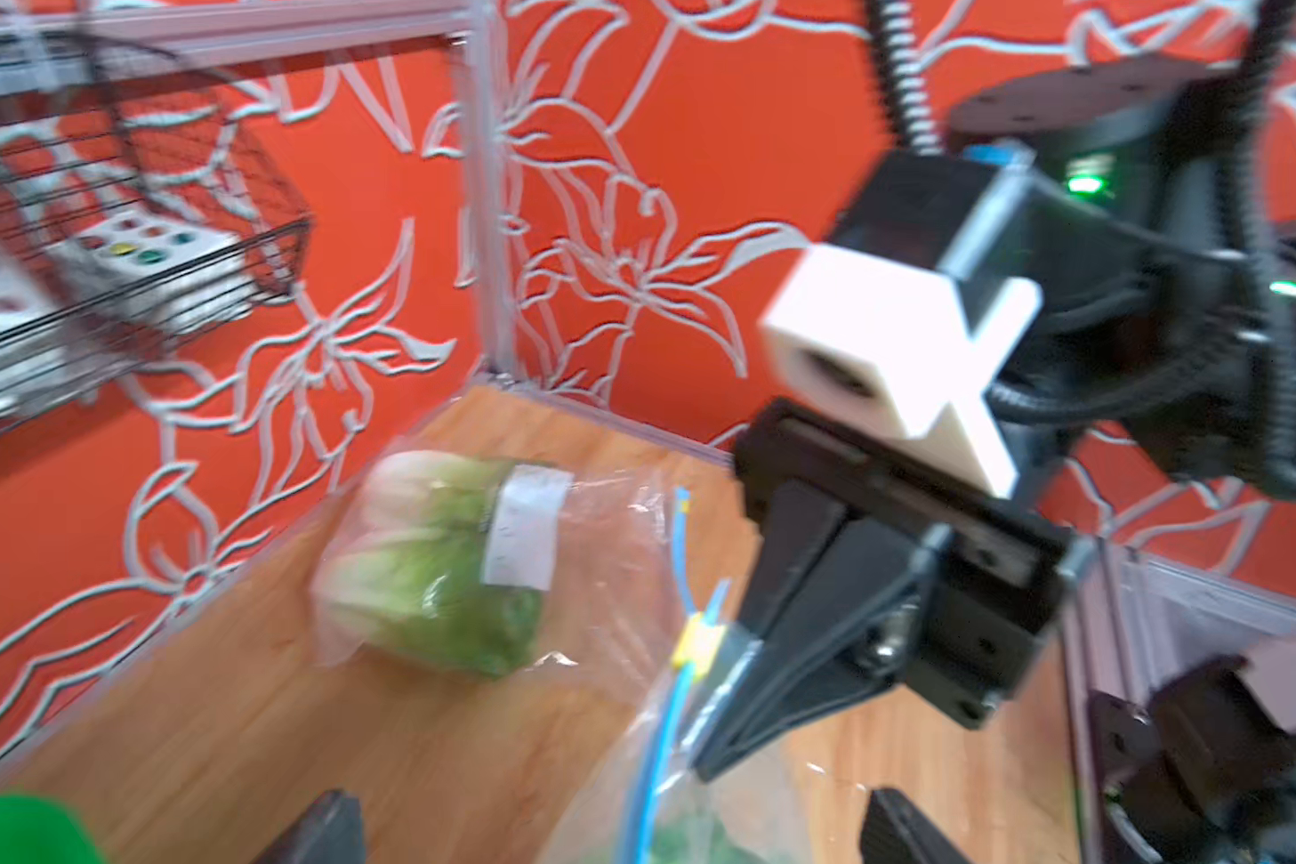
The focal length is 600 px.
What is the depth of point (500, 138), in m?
0.712
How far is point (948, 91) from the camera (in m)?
0.510
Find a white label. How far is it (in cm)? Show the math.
Pixel: (533, 491)
Opposite edges: (491, 520), (556, 534)
Span in the image = sqrt((556 - 491)^2 + (534 - 520)^2) = 66 px
Physical span ≈ 5.5 cm
Depth = focal length * physical span / span in the image = 600 * 5.5 / 66 = 50.0 cm
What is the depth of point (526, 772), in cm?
44.5
